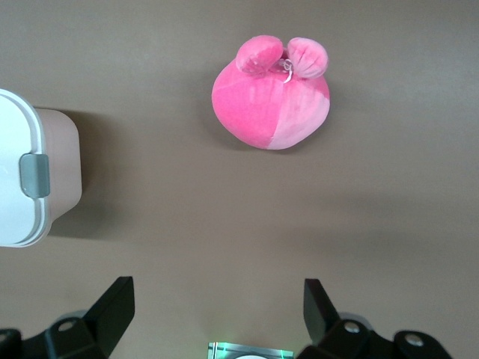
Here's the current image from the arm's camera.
Question: To reach the bright pink plush toy in this image, which way should the lid go vertically?
Answer: up

Question: Is the 30 centimetres finger gap too small to fit the bright pink plush toy?
Answer: no

Question: hey, in this photo is the bright pink plush toy on the left or right side of the lid?
Answer: right

